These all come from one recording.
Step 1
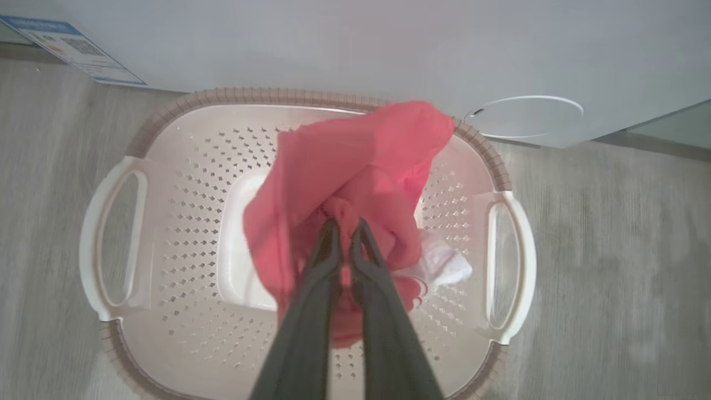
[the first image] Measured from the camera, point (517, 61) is 0.23 m away.
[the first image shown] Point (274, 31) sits 0.22 m from the camera.
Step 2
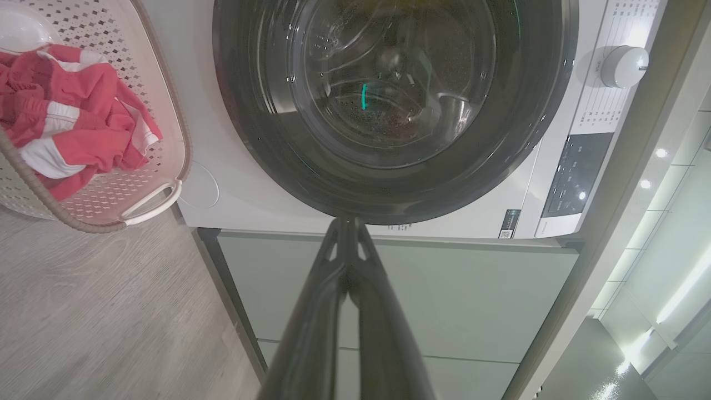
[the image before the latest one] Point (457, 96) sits 0.30 m from the camera.
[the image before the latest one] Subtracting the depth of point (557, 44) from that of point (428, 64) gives 0.04 m.
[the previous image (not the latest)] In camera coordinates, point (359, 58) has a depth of 0.24 m.
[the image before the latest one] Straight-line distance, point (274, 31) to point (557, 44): 0.22 m.
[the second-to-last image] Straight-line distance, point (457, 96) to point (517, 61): 0.07 m.
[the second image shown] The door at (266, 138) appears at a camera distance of 0.45 m.
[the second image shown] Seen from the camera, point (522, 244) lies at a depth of 0.56 m.
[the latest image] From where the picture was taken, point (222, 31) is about 0.37 m away.
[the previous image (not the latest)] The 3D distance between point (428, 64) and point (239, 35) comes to 0.17 m.
